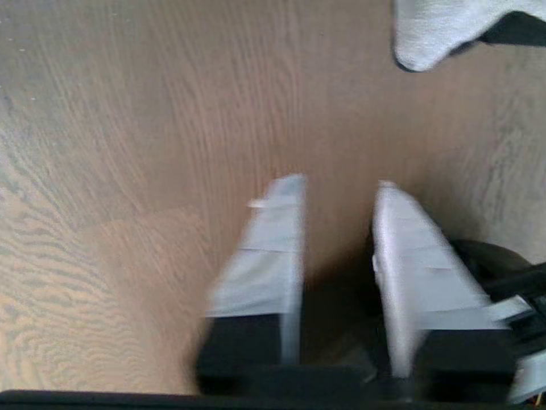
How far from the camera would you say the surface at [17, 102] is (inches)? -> roughly 13.5 inches
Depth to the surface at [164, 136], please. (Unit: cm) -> roughly 38.6 centimeters
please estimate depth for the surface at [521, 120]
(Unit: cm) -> roughly 47.4 centimeters
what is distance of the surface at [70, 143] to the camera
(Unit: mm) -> roughly 371 millimeters
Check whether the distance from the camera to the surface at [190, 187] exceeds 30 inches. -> no
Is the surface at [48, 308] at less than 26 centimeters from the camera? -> no
